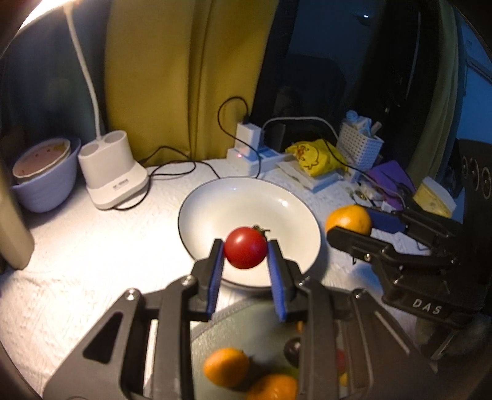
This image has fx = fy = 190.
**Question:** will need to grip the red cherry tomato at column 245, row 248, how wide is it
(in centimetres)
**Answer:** 2.7 centimetres.

